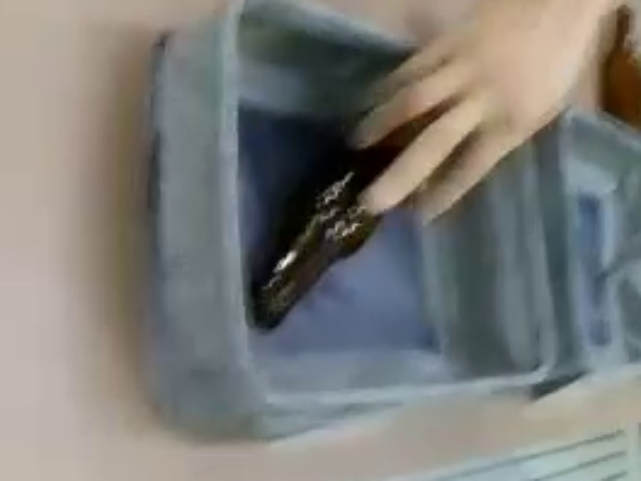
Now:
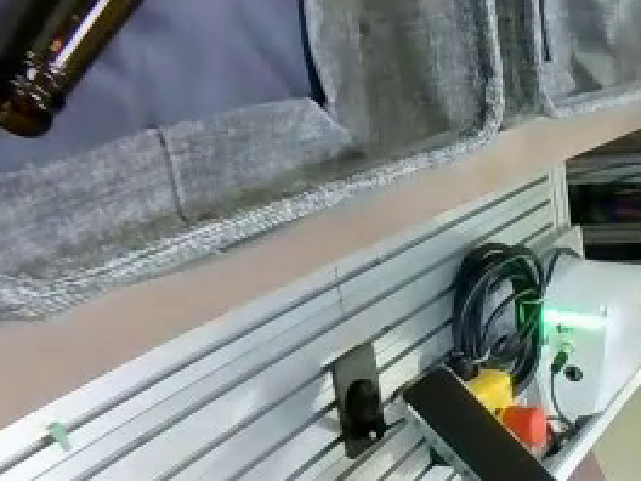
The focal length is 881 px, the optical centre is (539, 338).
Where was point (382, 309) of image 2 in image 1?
out of view
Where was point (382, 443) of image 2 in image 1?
out of view
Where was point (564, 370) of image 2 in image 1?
out of view
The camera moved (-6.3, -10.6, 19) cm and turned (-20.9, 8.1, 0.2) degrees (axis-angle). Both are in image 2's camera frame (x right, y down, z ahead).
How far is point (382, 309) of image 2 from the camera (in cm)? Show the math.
Same point in image 1: out of view, so can't triangulate
Depth ≈ 74.9 cm
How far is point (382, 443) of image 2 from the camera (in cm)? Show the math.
Same point in image 1: out of view, so can't triangulate
Depth ≈ 75.1 cm
